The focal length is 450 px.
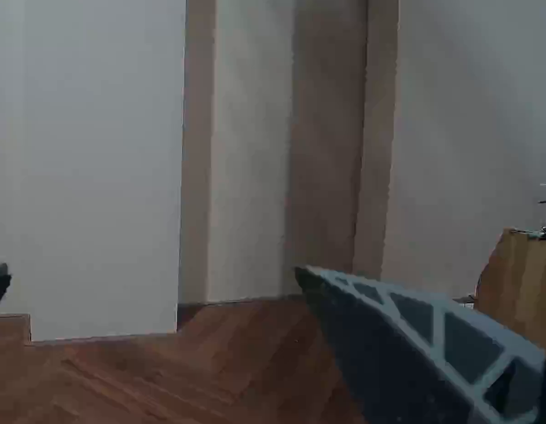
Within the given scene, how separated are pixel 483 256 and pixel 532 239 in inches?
20.62

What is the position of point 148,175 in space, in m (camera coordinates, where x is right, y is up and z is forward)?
(-0.379, 0.105, 1.373)

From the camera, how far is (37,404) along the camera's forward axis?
1.072 m

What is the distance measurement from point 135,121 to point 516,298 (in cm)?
137.4

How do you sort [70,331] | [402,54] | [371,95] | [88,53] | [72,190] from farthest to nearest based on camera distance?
1. [371,95]
2. [402,54]
3. [70,331]
4. [72,190]
5. [88,53]

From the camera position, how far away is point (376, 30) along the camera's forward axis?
1.734m

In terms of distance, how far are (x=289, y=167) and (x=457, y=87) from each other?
2.349 feet

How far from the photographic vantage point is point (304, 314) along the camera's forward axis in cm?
176.8

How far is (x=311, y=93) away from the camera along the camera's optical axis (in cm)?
175.2

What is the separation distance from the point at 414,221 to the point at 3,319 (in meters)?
1.555

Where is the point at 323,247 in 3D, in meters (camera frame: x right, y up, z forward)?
(0.208, -0.145, 1.926)

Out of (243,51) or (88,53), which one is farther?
(243,51)

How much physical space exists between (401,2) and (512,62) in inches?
24.47

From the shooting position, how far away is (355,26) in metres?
1.772

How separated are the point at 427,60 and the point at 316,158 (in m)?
0.549

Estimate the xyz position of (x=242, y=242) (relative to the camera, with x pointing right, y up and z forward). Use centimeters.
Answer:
(-10.8, -12.6, 177.3)

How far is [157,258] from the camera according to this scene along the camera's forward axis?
57.07 inches

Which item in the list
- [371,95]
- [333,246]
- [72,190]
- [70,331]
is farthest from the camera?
[333,246]

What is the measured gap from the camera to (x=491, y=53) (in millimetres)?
1847

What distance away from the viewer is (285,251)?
1859 millimetres

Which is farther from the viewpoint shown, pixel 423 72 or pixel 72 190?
pixel 423 72

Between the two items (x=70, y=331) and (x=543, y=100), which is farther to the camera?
(x=543, y=100)

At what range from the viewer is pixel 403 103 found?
1703 millimetres
